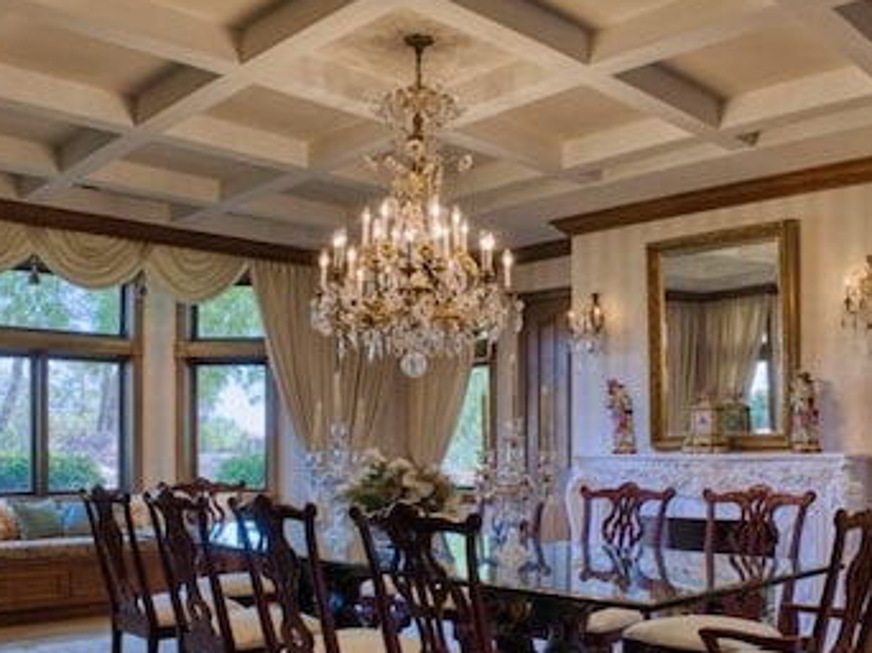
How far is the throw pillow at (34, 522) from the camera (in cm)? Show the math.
Endpoints: (16, 519), (61, 519)
True span: about 32.0 cm
Span in pixels = 61 - 16 = 45 px
Focal length: about 990 px
Depth = focal length * true span / span in pixels = 990 * 32.0 / 45 = 704.0 cm
